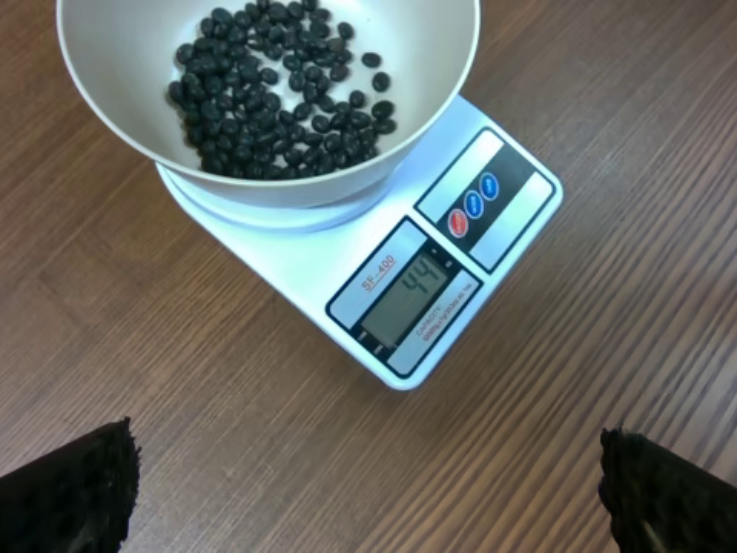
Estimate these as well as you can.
distance from fingertips to the white bowl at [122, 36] = 217 mm
the white scale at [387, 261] forward distance from tips along the approach axis = 167 mm
L/R offset from the fingertips to the white scale = 4 mm to the right
